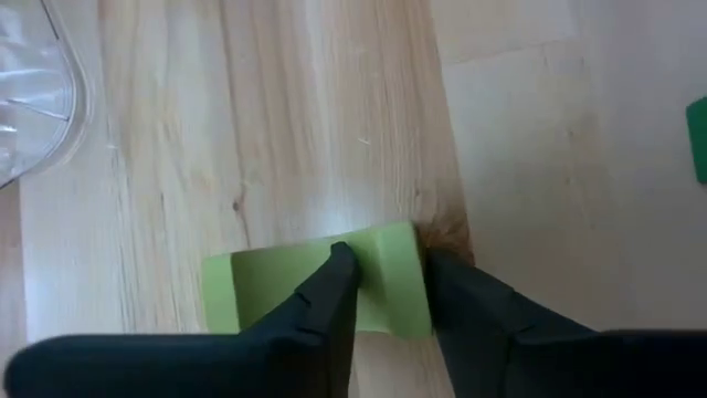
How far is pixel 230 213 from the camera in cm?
12.0

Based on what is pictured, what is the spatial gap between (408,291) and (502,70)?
72 millimetres

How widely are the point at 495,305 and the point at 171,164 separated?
0.365 feet

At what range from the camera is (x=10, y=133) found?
0.133 meters

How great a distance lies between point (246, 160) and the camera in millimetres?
119

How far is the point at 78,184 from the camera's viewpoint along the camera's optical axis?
12.9 cm

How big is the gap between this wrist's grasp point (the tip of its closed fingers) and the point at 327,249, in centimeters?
2.0

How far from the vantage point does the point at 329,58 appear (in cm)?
11.6

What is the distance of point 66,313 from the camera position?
0.420 feet

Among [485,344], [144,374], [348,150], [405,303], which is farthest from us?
[348,150]

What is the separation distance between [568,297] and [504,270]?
0.019m

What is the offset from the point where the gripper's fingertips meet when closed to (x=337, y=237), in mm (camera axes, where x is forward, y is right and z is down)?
(1, -16, -8)

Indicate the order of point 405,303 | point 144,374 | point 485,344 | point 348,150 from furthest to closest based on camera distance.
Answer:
point 348,150 → point 405,303 → point 485,344 → point 144,374

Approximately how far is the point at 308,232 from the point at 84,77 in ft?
0.334

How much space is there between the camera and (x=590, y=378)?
42 mm

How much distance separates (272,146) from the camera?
0.118 metres

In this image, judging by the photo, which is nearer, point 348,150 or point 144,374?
point 144,374

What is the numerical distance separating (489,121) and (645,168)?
4.5cm

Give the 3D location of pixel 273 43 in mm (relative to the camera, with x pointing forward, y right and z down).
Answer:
(119, -28, -53)

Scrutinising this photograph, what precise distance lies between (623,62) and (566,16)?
0.021 meters

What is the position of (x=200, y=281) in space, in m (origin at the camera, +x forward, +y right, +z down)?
(0.120, -0.053, 0.027)

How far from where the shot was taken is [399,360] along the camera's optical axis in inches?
4.32

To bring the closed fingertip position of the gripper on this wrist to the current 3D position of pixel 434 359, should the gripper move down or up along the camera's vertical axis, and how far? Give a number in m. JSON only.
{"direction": "down", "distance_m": 0.029}

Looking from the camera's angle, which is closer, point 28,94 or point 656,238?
point 656,238

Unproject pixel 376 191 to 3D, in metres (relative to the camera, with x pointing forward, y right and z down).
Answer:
(0.112, 0.006, -0.003)

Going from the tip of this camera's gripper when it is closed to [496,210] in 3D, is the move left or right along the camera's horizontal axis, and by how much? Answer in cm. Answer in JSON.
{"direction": "right", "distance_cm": 3.2}
